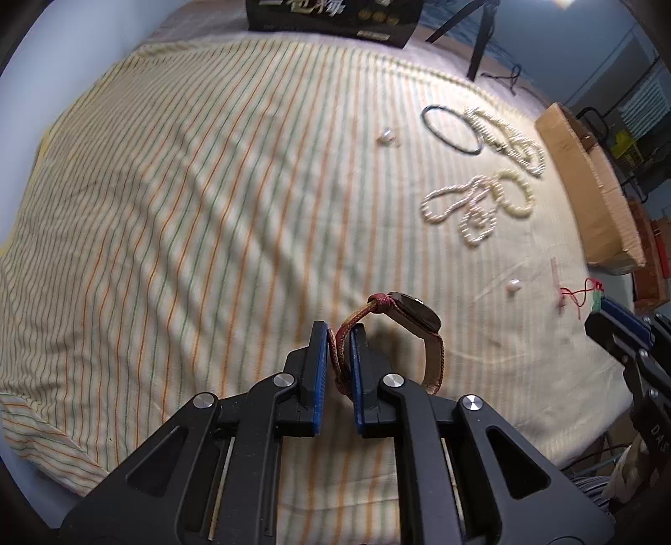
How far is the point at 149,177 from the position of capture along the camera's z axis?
0.455ft

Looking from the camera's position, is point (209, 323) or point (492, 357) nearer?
point (209, 323)

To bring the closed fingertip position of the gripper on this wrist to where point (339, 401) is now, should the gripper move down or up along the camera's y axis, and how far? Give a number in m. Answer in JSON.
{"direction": "down", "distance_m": 0.039}

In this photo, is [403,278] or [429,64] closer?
[403,278]

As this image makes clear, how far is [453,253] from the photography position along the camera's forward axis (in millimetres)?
168

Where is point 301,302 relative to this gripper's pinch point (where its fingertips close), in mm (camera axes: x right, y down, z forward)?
(-18, -14, 8)

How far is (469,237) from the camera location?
17.5 cm

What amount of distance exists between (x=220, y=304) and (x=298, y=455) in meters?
0.094

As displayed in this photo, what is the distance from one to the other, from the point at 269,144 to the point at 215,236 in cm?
7.7

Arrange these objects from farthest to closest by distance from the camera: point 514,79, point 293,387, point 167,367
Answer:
point 514,79 > point 167,367 > point 293,387

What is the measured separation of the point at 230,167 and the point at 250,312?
0.315ft

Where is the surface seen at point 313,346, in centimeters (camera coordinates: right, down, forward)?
(-0.9, 3.1, 9.5)

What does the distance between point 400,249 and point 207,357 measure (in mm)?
130

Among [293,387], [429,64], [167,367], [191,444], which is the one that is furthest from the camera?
[429,64]

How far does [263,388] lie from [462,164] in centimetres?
22.7

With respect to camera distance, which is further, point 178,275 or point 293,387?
point 178,275

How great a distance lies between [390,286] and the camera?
0.499ft

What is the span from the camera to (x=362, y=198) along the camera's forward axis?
0.166 meters

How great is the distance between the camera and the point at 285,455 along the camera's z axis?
11.1 centimetres

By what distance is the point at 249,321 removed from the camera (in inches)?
5.11

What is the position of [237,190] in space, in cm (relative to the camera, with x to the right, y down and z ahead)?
(-6.2, -4.7, 15.0)

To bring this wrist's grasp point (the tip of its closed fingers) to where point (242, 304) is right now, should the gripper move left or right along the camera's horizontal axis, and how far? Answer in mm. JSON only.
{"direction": "left", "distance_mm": 50}

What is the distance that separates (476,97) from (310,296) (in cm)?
33.7

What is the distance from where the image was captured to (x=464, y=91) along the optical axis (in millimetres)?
254

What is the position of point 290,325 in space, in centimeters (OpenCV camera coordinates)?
(-2.4, 3.2, 13.4)

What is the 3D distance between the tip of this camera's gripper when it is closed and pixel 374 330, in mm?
25

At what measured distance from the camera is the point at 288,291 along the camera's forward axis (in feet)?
0.456
